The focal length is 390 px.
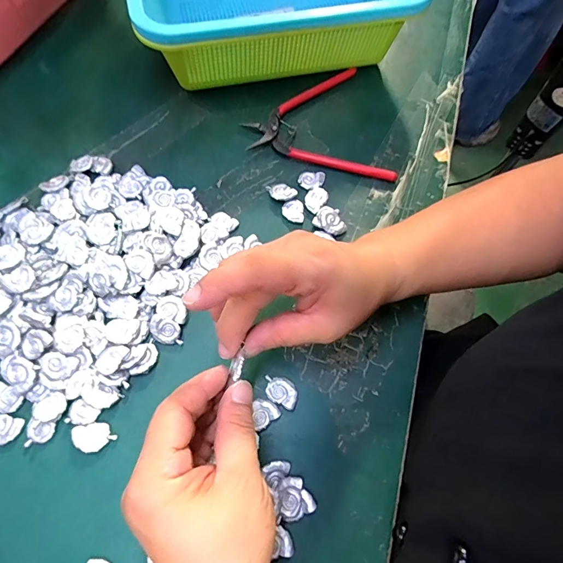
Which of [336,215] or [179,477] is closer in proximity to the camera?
[179,477]

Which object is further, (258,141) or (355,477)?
(258,141)

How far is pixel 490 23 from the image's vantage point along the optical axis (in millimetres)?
1034

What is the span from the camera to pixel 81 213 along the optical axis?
33.3cm

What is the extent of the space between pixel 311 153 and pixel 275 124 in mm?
44

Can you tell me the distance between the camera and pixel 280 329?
0.776 feet

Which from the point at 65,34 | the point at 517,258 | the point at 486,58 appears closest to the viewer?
the point at 517,258

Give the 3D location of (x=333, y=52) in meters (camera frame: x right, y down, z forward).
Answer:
(0.050, -0.222, 0.376)

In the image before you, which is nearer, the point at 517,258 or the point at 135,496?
the point at 135,496

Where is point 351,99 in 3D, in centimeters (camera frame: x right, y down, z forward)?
(7.2, -18.9, 40.3)

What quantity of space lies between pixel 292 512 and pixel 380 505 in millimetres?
58

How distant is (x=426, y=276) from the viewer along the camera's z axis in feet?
0.868

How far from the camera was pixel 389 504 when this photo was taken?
0.252m

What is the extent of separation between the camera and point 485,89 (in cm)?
118.2

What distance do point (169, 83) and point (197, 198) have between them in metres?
0.146

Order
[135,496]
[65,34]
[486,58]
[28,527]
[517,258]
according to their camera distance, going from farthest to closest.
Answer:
[486,58] → [65,34] → [517,258] → [28,527] → [135,496]

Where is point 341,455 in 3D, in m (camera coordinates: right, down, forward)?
(0.041, 0.118, 0.264)

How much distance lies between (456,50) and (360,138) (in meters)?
0.175

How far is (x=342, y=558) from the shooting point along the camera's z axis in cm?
24.0

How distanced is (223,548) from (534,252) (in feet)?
0.902

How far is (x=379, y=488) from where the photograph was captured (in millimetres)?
255

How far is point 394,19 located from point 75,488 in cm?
44.3

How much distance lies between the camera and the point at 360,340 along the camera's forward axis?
0.971ft
